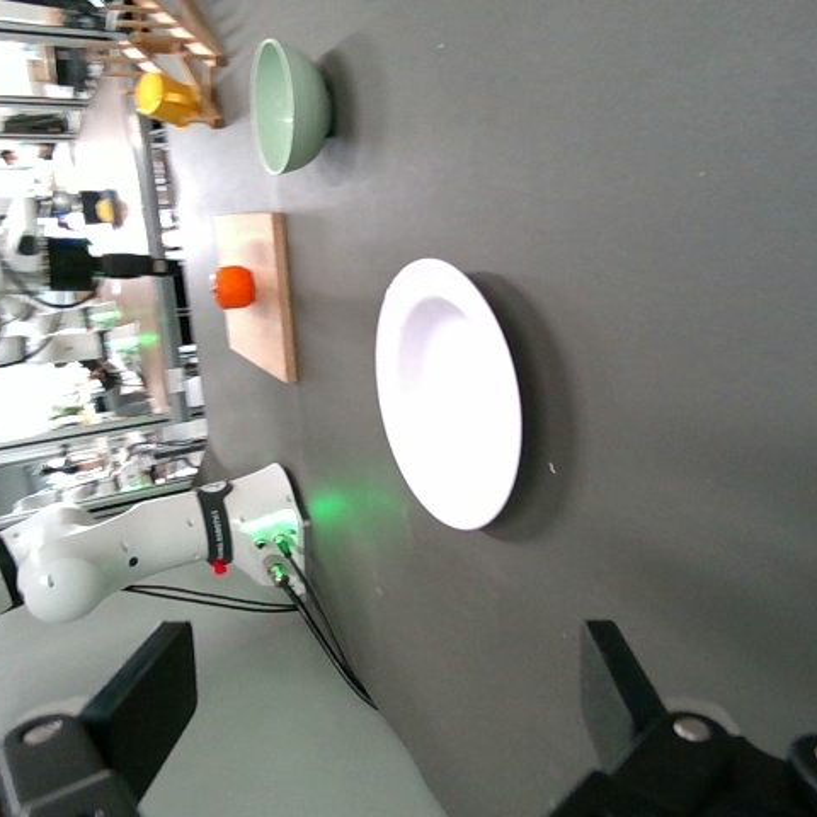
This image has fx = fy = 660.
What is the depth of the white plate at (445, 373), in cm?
51.7
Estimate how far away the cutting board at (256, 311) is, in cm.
100.9
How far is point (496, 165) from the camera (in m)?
0.471
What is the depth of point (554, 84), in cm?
40.8
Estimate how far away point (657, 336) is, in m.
0.371
